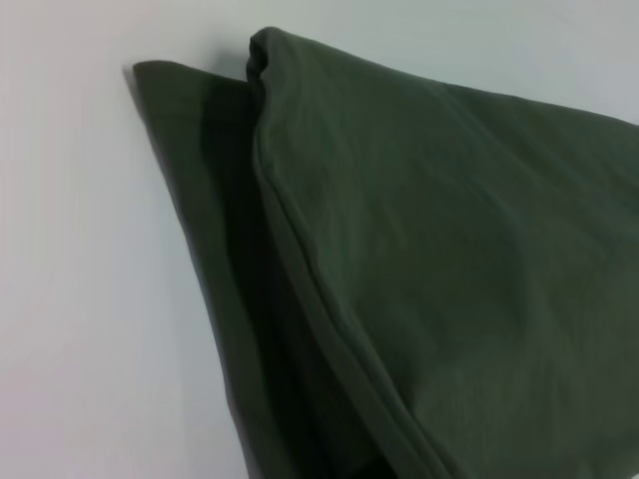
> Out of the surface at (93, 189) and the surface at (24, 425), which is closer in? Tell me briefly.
Should be the surface at (24, 425).
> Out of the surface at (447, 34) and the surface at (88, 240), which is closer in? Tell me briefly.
Should be the surface at (88, 240).
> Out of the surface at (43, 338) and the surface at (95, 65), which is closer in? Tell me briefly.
Should be the surface at (43, 338).
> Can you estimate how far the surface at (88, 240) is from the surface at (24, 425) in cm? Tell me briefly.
My estimate is 5.5 cm.
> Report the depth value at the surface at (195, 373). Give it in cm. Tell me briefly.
18.7 cm.
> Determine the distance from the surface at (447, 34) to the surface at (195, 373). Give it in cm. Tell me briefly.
Best guess: 27.8 cm.
